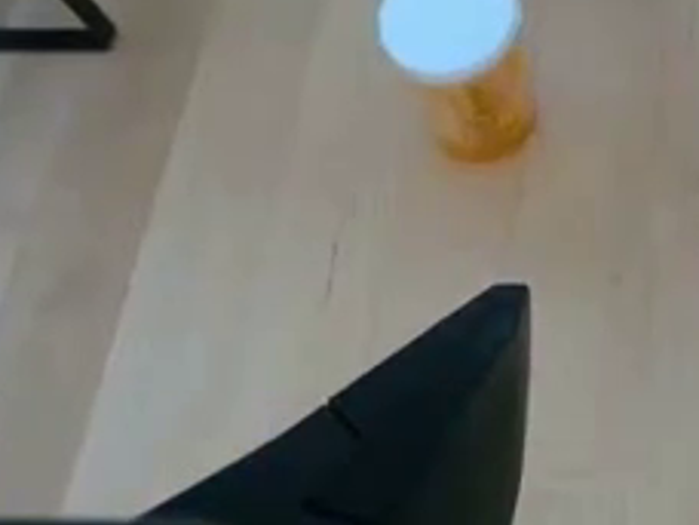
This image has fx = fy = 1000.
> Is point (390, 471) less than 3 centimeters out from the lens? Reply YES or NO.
NO
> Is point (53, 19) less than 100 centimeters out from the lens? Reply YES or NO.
YES
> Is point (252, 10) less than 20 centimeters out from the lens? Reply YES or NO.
NO
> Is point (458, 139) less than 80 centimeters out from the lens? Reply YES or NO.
YES
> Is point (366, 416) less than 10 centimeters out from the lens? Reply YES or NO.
YES
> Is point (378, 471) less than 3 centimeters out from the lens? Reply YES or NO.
NO
